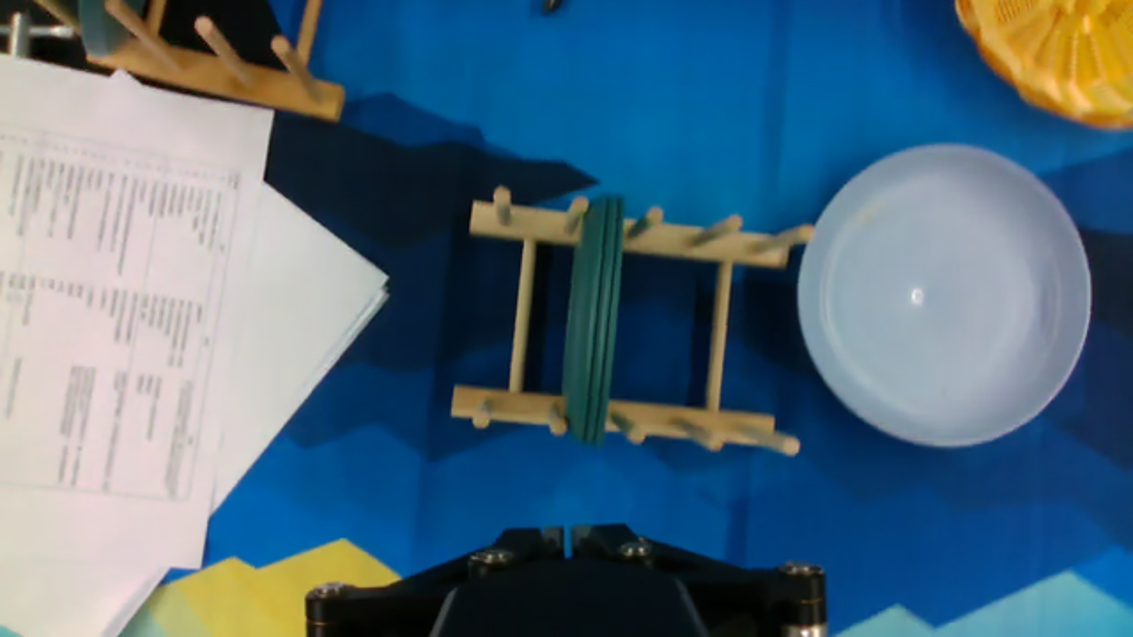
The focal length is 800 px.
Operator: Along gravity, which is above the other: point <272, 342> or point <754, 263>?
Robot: It's point <754, 263>.
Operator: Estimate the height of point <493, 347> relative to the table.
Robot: Its height is 0.0 centimetres.
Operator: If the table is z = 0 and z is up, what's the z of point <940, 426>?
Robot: Its height is 2.0 centimetres.
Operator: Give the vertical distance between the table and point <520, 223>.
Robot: Its height is 2.0 centimetres.
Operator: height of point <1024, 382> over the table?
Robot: It's 1.7 centimetres up.
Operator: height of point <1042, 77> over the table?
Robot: It's 2.5 centimetres up.
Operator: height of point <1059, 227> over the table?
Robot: It's 2.4 centimetres up.
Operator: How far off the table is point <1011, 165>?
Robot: It's 2.4 centimetres up.
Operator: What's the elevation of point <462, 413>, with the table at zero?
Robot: It's 1.6 centimetres up.
